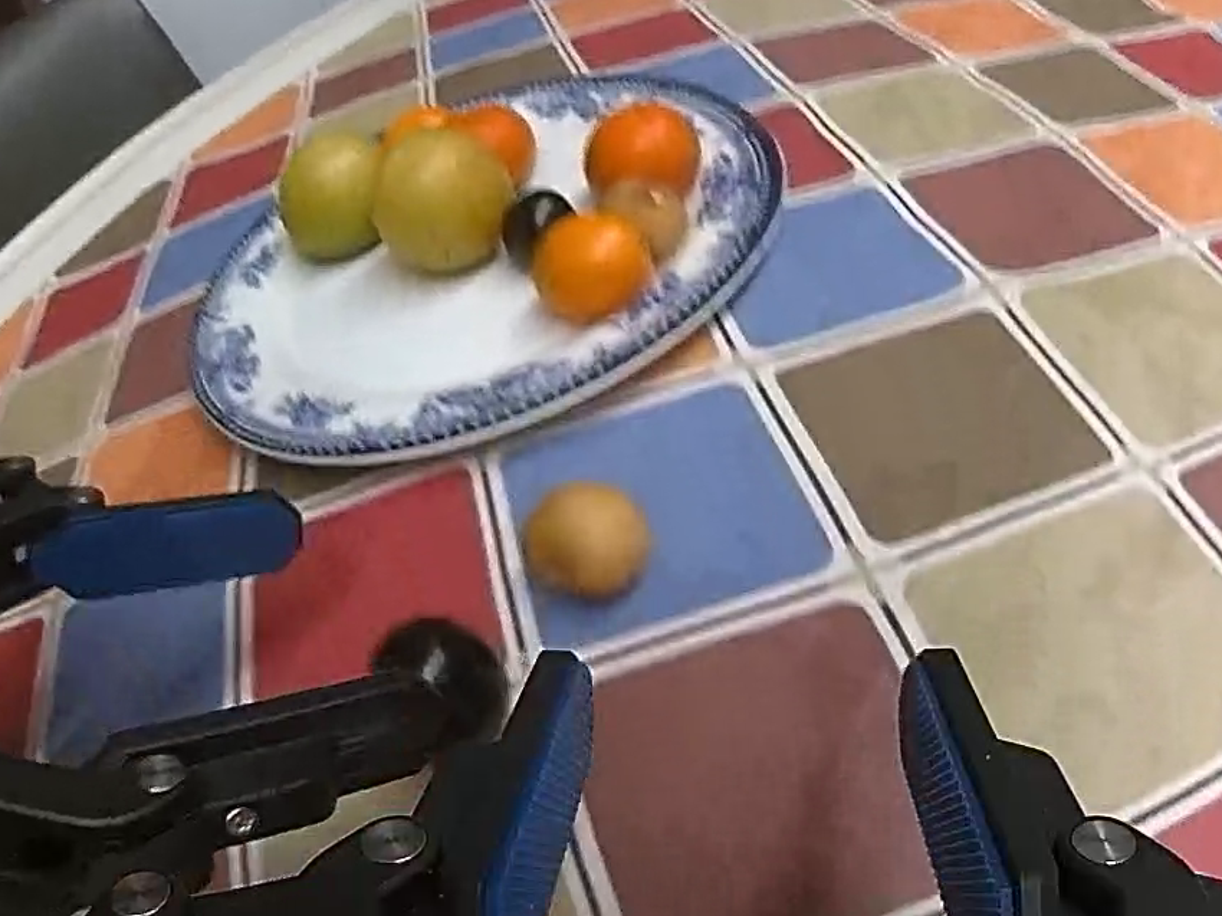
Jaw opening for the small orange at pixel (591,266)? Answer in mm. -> To grasp the small orange at pixel (591,266), the gripper must open about 33mm.
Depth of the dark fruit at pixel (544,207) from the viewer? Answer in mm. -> The distance between the camera and the dark fruit at pixel (544,207) comes out to 269mm.
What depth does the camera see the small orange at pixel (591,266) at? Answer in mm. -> The depth at the small orange at pixel (591,266) is 242mm.
